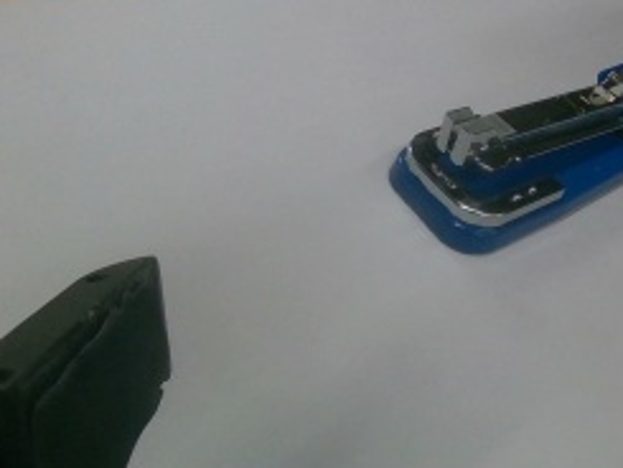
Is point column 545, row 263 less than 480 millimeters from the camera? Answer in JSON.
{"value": true}
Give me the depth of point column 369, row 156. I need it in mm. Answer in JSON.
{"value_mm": 240}
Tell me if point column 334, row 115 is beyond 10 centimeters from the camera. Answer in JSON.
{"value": true}
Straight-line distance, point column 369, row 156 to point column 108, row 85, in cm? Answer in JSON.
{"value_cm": 12.6}
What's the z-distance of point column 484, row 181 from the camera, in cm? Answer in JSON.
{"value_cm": 20.7}
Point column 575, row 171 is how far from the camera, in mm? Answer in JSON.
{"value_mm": 224}
